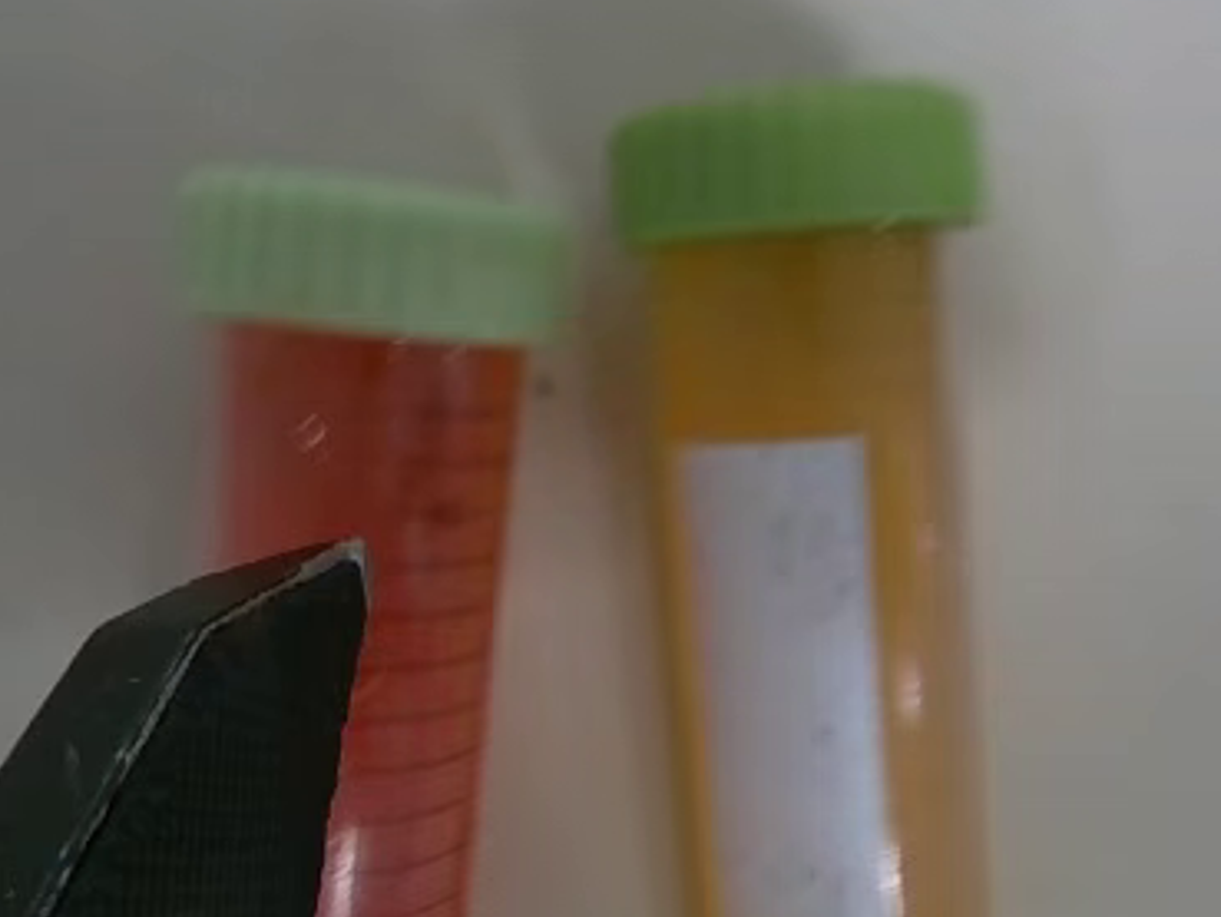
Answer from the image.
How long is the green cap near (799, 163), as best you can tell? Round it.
3 cm
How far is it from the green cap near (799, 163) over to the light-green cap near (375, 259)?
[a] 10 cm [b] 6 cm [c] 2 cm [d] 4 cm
d
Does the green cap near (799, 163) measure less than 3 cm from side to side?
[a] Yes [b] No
a
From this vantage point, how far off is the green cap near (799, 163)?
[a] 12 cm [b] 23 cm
a
